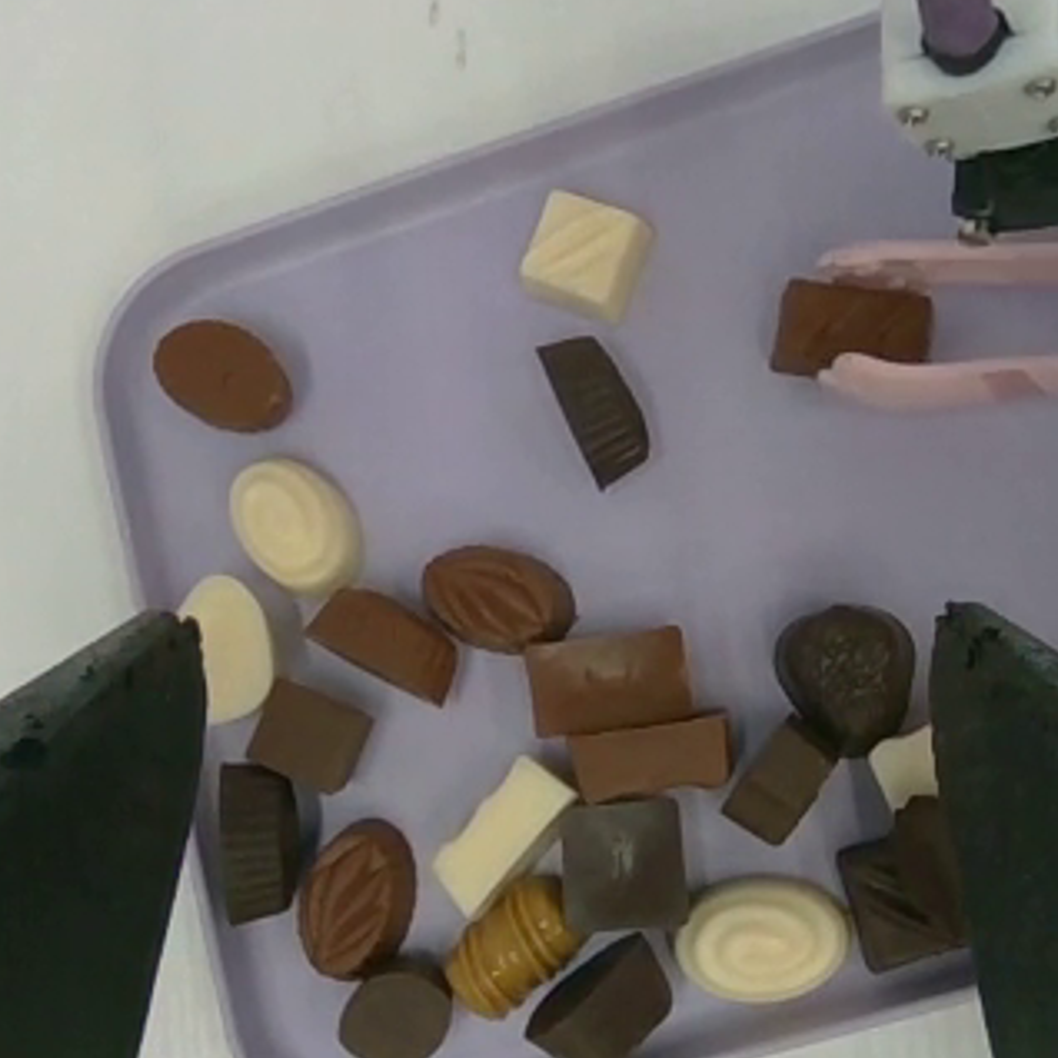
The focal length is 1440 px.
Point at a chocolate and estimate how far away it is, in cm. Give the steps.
Pixel: (593, 394)
Edges: (564, 341), (630, 471)
Span in pixels = sqrt((630 - 564)^2 + (471 - 341)^2) = 146 px
Real span ≈ 3.5 cm
Depth = focal length * real span / span in pixels = 1440 * 3.5 / 146 = 34.5 cm
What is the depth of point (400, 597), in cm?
34.8
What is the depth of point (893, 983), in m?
0.31
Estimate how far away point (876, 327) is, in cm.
33.2
